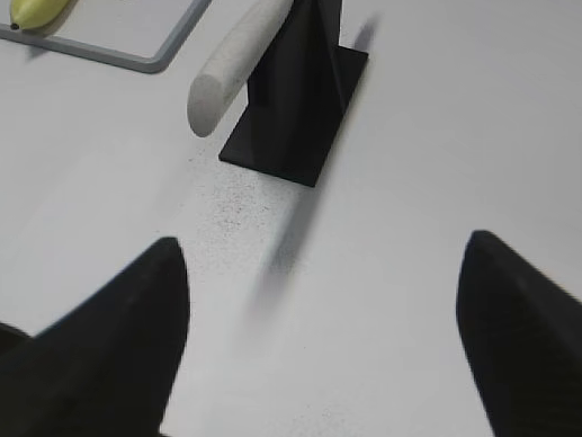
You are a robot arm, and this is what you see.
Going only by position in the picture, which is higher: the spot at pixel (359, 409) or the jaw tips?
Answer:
The jaw tips are higher in the picture.
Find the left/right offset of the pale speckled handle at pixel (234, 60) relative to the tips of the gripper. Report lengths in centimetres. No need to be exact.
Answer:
Left: 4 centimetres.
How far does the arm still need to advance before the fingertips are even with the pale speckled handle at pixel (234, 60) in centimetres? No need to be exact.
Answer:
18 centimetres.
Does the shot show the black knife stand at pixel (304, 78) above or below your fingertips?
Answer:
The black knife stand at pixel (304, 78) appears above the fingertips in the shot.
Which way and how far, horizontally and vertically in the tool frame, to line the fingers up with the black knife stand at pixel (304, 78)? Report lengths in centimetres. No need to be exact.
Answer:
Shift 1 centimetre to the left and 4 centimetres down.
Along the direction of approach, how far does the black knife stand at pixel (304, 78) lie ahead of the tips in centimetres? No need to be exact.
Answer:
30 centimetres.
